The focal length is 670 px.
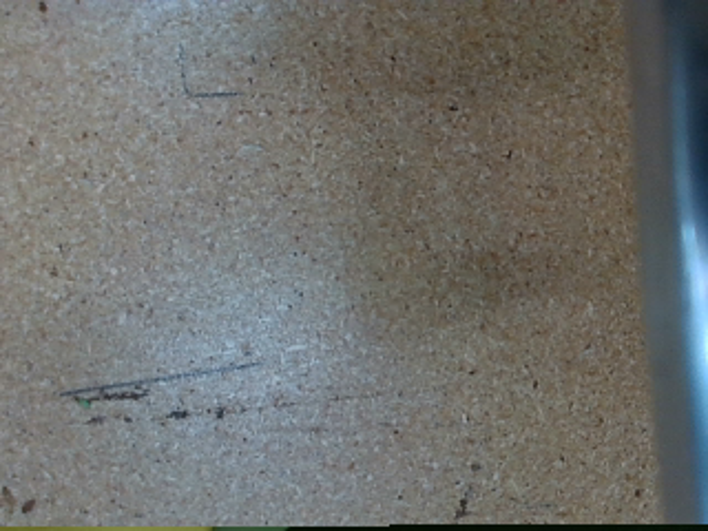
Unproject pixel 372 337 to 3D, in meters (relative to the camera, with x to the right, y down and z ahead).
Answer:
(0.003, 0.024, 0.218)

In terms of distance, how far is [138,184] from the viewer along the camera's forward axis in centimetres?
20.7

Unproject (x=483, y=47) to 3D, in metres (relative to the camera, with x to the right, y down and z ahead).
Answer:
(0.038, -0.069, 0.217)

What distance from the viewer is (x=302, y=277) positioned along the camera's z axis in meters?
0.214

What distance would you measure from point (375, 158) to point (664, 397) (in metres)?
0.127

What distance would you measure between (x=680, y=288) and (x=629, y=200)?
0.115 ft

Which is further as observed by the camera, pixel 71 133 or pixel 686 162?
pixel 686 162

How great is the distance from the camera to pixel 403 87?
0.215 m

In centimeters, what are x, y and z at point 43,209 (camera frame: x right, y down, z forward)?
(-9.6, -1.6, 20.4)

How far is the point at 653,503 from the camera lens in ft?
0.766

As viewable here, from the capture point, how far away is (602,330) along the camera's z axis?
0.747 ft

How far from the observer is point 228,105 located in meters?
0.209

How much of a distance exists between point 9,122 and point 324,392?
4.91 inches

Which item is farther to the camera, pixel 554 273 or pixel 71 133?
pixel 554 273

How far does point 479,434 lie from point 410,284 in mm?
55

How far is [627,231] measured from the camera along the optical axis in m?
0.227

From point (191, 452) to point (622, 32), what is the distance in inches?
7.61

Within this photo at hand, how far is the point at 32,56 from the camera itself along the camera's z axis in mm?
201

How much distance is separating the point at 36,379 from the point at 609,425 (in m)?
0.184

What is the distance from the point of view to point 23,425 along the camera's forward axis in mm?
207
